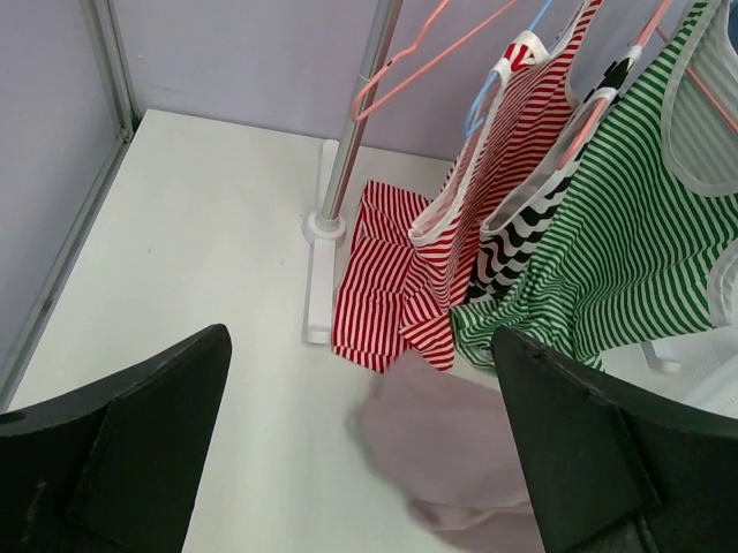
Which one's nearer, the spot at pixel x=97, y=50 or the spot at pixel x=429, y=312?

spot at pixel x=429, y=312

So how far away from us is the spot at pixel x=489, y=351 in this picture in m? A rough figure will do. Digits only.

0.59

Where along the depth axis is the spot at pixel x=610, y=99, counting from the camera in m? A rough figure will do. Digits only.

0.33

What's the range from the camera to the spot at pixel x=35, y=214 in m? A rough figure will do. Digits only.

0.52

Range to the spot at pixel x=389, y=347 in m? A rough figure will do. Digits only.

0.57

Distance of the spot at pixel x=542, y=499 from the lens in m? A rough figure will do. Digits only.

0.11

